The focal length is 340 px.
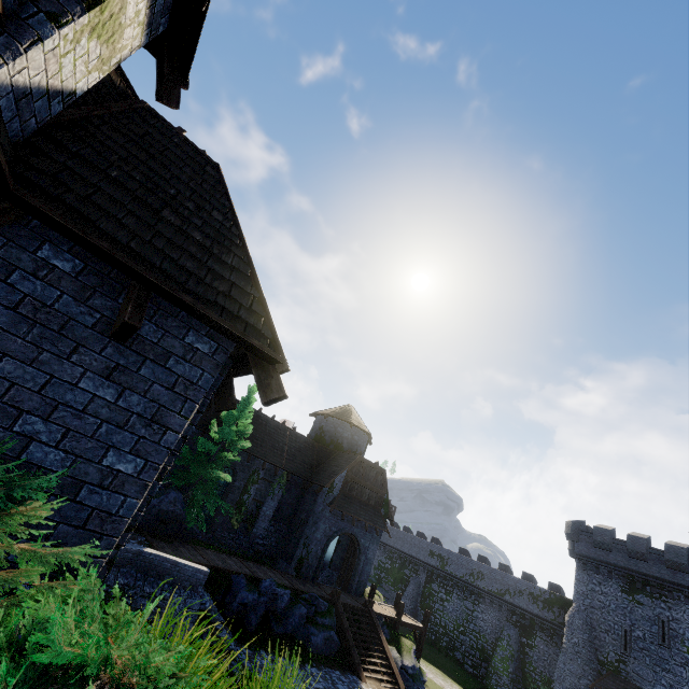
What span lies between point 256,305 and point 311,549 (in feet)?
79.4

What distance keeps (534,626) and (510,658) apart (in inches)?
153

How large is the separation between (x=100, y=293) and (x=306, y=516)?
25795mm

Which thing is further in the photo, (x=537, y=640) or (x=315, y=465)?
(x=537, y=640)

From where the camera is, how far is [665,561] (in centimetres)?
2809

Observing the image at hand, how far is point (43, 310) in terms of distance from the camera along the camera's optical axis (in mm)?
3383

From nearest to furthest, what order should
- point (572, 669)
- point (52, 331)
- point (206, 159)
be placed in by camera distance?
point (52, 331) → point (206, 159) → point (572, 669)

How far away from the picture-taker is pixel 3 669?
1597 millimetres

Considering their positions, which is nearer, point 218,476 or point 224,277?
point 224,277

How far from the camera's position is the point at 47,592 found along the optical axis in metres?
2.25

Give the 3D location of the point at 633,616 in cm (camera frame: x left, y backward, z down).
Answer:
(-2382, -2839, 2240)

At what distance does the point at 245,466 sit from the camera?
25.0 meters

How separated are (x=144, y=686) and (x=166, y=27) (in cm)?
651

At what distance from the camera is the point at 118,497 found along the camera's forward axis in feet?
11.6

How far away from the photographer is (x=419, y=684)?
71.0 ft

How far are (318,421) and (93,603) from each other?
1186 inches

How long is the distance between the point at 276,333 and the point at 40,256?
247 centimetres

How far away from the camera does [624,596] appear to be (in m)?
29.4

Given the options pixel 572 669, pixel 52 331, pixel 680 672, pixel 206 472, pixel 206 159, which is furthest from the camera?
pixel 572 669

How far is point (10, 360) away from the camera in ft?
10.5

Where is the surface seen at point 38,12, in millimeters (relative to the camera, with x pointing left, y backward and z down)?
(2443, -2748, -2649)

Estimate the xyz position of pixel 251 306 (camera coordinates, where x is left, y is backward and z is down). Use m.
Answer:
(1.21, -4.47, -0.50)

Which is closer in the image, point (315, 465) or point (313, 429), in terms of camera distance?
point (315, 465)
